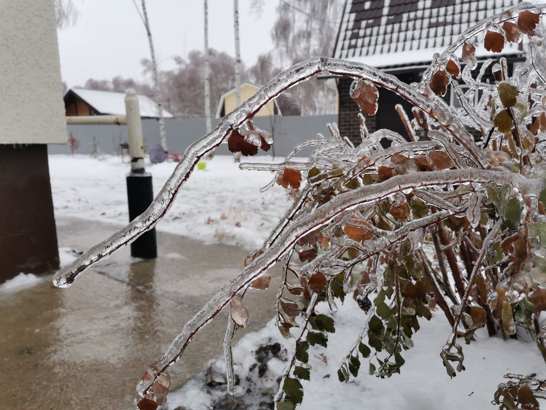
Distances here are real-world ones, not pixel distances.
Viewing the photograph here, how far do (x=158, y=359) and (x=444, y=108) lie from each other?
854 mm

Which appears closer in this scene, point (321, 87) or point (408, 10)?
point (408, 10)

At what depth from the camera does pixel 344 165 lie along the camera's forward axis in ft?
3.43

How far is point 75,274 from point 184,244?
2670 mm

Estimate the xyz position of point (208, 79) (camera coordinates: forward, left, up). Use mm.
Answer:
(16328, 2702, 5244)

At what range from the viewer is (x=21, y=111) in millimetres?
2371

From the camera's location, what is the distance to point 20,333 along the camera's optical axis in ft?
5.91

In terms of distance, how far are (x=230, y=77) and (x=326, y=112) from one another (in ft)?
37.3

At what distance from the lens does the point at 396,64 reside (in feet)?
26.3

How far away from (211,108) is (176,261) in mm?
42432

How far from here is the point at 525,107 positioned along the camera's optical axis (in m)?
0.81

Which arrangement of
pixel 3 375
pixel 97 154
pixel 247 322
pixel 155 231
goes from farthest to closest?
pixel 97 154
pixel 155 231
pixel 3 375
pixel 247 322

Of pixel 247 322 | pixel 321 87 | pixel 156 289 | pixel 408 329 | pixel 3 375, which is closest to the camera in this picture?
pixel 247 322

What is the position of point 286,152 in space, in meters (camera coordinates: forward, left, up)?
(19.45, -0.69, 2.61)

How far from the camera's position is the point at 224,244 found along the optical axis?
10.9 ft

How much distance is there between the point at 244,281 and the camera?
2.34ft

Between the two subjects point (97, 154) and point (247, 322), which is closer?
point (247, 322)

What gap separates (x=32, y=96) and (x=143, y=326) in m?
1.61

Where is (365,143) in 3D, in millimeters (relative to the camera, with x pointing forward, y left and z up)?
(1021, -241, 160)

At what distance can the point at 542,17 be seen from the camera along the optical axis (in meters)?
0.97

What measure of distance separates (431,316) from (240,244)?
2.28 metres

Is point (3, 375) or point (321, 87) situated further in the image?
point (321, 87)

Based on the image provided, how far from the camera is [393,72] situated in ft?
26.7
